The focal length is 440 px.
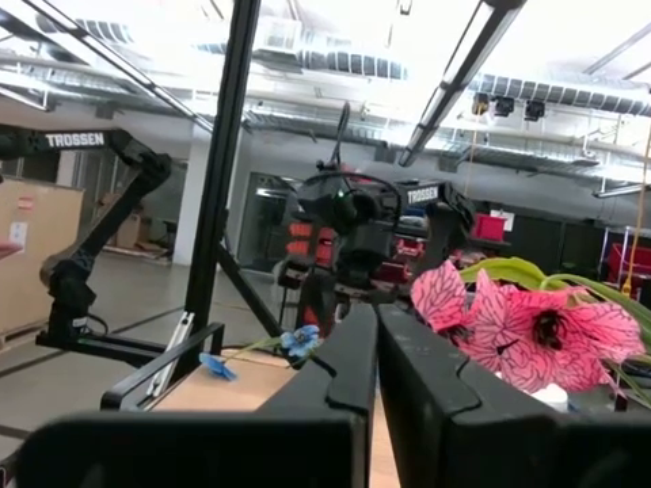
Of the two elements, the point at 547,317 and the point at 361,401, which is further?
the point at 547,317

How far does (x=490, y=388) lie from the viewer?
0.212ft

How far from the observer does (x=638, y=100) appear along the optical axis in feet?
12.556

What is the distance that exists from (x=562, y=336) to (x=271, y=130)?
530.6 centimetres

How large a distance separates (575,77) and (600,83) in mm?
223

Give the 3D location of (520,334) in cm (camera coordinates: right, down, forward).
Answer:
(7.7, 3.5, 17.2)

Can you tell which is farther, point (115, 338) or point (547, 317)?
point (115, 338)

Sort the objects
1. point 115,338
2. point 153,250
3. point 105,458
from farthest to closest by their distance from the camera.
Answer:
point 153,250 → point 115,338 → point 105,458

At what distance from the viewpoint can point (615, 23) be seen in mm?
3307

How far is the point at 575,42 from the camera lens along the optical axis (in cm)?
356.7

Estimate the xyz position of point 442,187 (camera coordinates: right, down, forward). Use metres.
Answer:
(0.212, -0.102, 0.794)

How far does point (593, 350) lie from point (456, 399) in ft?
0.440

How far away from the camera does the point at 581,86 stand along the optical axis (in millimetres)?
3843

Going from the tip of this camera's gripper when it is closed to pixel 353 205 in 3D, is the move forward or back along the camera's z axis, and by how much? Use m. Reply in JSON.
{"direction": "forward", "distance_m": 0.493}

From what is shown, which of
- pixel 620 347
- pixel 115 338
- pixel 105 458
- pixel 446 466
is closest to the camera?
pixel 105 458

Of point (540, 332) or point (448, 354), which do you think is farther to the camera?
point (540, 332)

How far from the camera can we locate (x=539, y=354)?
6.66 inches

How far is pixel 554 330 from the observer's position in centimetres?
17.2

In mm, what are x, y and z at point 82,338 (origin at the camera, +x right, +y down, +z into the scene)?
(-437, 169, 792)

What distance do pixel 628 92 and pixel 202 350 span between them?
446.4cm

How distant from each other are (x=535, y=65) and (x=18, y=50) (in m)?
5.281

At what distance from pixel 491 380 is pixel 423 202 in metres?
0.736

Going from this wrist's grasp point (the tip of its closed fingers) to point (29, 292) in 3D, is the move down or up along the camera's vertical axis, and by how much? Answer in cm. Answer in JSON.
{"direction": "down", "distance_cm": 29.8}

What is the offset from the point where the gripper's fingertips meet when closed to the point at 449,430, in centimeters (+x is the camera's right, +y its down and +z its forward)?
(0.5, 0.6, -5.1)

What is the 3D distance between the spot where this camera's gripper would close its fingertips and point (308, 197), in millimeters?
495

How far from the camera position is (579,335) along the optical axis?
16.8 cm

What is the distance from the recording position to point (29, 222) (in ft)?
9.302
